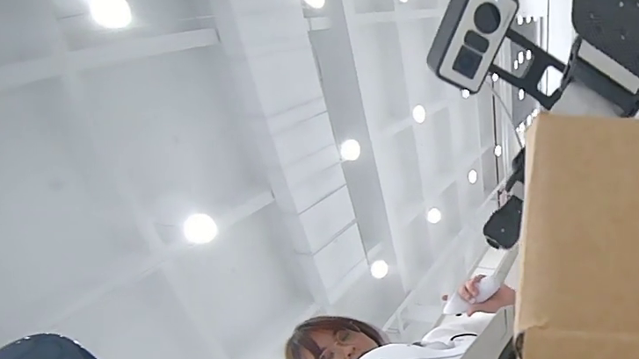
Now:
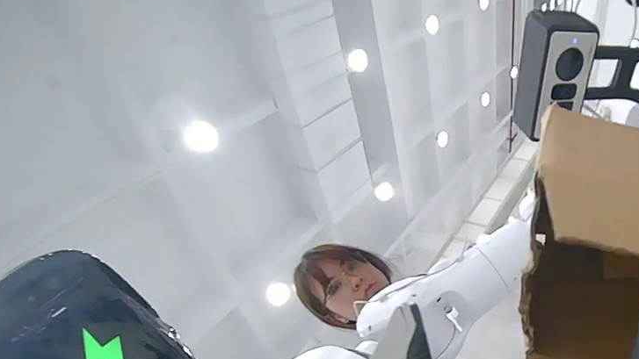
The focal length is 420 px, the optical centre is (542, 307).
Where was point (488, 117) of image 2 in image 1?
[476, 192]
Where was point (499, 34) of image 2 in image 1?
[482, 119]
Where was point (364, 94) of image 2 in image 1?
[357, 180]
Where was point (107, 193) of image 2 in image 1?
[105, 288]
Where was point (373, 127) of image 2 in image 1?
[366, 210]
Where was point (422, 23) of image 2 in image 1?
[409, 113]
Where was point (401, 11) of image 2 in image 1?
[389, 104]
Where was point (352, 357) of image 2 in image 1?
out of view
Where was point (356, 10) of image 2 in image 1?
[347, 105]
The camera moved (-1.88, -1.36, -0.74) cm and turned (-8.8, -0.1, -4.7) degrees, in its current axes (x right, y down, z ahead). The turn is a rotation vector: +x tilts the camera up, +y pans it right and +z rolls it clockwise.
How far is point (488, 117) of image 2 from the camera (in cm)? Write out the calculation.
Match in image 1: (476, 192)
Lens distortion: small
Corrected for the turn = (476, 192) rotated by (8.8, 0.1, 4.7) degrees = (486, 114)
Shift in y = 114 - 117 = -3 px, too small to triangulate
Estimated depth ~ 680.2 cm
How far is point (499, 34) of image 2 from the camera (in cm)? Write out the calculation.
Match in image 1: (482, 119)
Lens distortion: too large to triangulate
Estimated depth ~ 647.5 cm
